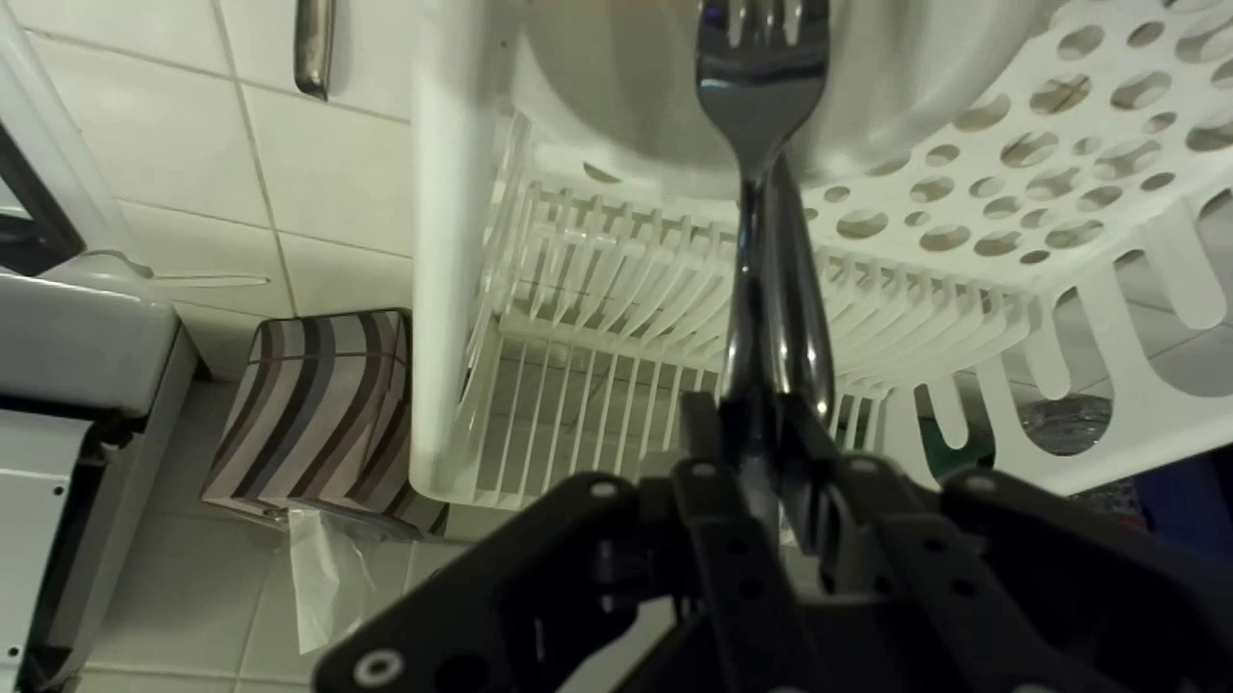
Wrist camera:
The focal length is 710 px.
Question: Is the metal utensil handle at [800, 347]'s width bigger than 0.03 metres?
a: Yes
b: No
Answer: b

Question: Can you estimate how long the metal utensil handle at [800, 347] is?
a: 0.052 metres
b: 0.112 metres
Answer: a

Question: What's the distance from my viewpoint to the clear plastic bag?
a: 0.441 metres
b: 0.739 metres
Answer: a

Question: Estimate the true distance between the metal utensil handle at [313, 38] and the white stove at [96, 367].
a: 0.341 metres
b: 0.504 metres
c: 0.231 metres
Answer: a

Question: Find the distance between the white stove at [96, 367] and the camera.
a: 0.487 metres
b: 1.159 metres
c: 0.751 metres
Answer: a

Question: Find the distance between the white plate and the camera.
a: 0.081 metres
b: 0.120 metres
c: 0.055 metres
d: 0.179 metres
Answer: d

